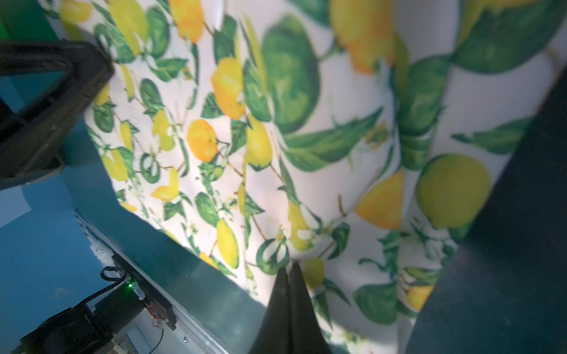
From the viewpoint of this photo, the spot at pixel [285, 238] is 90 mm away.
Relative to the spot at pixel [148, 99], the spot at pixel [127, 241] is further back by 228 mm.
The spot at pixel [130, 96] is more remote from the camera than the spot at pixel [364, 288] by 38 mm.
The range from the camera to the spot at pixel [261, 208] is 96 mm.
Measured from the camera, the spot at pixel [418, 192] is 70 mm away.
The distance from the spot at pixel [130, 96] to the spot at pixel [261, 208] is 104 mm.
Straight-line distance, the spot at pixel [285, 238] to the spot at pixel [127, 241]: 382 mm.
